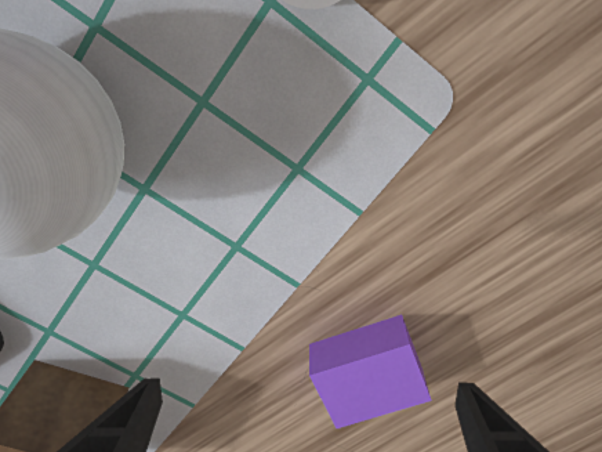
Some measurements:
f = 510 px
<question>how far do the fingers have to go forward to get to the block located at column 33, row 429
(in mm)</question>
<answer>Approximately 44 millimetres</answer>
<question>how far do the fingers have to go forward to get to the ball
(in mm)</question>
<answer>Approximately 20 millimetres</answer>
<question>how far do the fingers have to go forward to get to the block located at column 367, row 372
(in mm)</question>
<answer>Approximately 57 millimetres</answer>
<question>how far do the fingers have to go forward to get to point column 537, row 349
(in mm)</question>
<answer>Approximately 74 millimetres</answer>
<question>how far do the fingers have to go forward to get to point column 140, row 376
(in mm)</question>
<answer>Approximately 72 millimetres</answer>
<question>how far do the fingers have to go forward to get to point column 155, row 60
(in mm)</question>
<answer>Approximately 70 millimetres</answer>
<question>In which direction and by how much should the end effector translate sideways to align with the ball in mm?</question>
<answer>60 millimetres to the left</answer>
